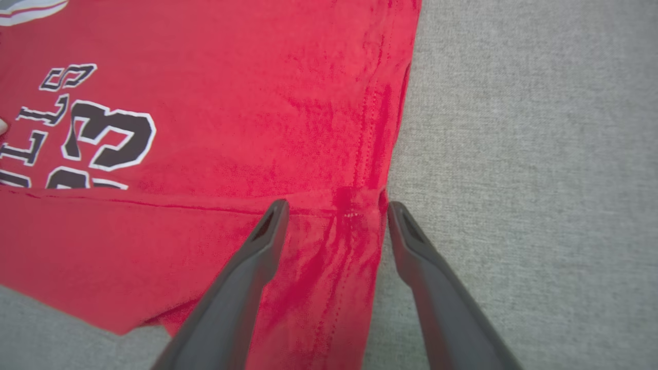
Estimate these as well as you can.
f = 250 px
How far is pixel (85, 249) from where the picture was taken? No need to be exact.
In this image, the depth of pixel (85, 249) is roughly 14 centimetres.
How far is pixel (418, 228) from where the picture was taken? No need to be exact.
In this image, the depth of pixel (418, 228) is roughly 9 centimetres.
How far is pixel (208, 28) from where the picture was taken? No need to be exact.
In this image, the depth of pixel (208, 28) is roughly 18 centimetres.
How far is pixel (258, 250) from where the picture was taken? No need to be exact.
In this image, the depth of pixel (258, 250) is roughly 8 centimetres.
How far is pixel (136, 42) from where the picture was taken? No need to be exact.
In this image, the depth of pixel (136, 42) is roughly 19 centimetres.
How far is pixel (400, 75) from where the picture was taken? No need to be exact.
In this image, the depth of pixel (400, 75) is roughly 13 centimetres.
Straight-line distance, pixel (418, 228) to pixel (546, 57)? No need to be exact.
The vector from pixel (418, 228) to pixel (546, 57) has a length of 13 centimetres.
